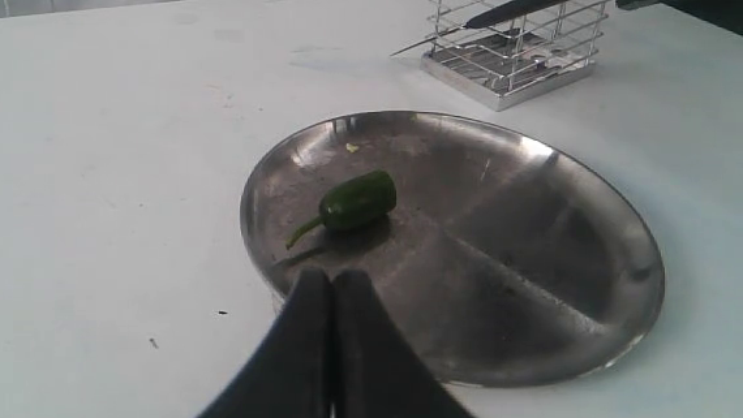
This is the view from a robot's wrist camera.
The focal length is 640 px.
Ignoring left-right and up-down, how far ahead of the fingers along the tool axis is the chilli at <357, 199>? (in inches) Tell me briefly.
Close to 10.1 inches.
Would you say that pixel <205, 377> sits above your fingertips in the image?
No.
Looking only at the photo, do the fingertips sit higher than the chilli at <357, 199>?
No.
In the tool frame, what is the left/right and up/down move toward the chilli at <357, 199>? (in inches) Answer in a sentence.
You'd move 0.7 inches to the right and 3.8 inches down.
